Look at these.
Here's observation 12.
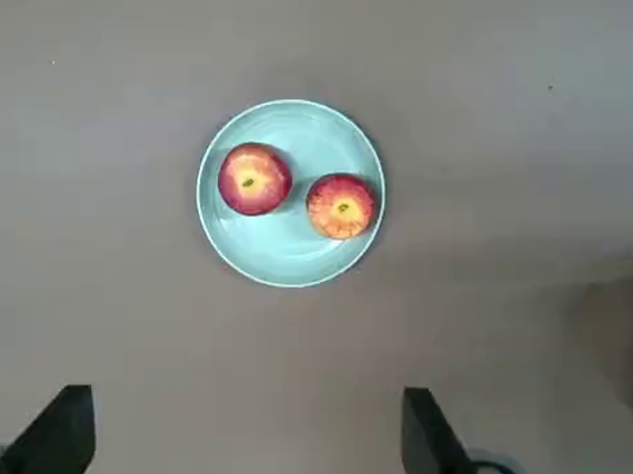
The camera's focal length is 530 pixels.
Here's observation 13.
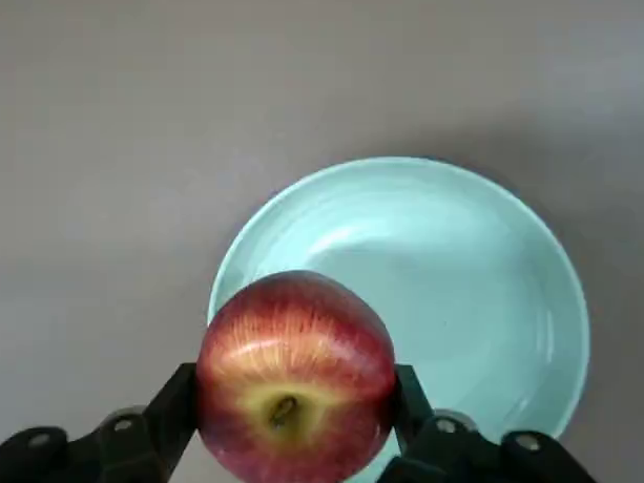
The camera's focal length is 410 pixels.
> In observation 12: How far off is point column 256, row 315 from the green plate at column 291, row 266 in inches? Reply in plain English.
I get 2.9 in.
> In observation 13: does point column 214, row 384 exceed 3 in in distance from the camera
yes
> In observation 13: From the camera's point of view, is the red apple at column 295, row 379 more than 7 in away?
no
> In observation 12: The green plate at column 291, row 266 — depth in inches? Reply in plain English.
Maybe 22.9 in.
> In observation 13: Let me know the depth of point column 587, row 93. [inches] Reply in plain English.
Point column 587, row 93 sits about 8.2 in away.
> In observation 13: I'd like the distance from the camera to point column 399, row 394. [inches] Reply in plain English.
That's 4.9 in.
